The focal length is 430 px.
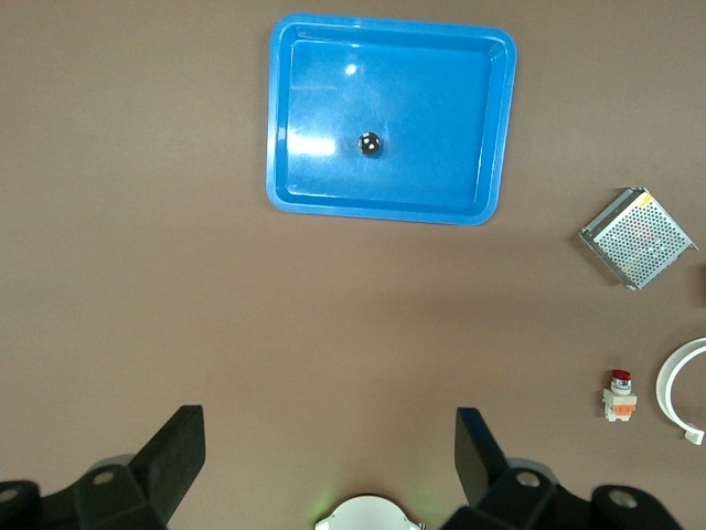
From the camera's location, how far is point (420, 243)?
0.656m

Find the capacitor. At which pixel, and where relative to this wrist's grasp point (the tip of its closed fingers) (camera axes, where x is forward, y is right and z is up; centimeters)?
(371, 144), offset (41.7, 3.0, 23.3)

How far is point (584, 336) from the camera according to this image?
685 millimetres

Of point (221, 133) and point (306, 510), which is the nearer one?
point (221, 133)

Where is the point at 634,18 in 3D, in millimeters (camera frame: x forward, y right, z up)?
(587, 385, 348)

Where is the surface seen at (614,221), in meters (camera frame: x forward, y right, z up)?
(0.606, 0.369, 0.069)

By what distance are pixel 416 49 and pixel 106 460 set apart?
0.841 metres

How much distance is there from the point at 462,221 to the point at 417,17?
29.1 cm

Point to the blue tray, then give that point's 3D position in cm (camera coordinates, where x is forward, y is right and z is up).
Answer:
(299, 109), at (61.6, -8.2, 23.1)

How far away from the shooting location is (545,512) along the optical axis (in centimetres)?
9.4

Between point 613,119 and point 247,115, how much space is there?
1.746 feet

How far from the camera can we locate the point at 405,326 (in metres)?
0.684

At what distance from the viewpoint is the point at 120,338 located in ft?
2.273

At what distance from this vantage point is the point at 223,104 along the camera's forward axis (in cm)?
61.6

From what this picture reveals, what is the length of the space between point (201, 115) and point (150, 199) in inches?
5.84

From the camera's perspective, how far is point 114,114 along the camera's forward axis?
2.034 ft

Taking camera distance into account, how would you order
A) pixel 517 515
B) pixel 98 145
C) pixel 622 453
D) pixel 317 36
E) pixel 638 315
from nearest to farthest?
1. pixel 517 515
2. pixel 317 36
3. pixel 98 145
4. pixel 638 315
5. pixel 622 453

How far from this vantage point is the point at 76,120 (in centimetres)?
62.2
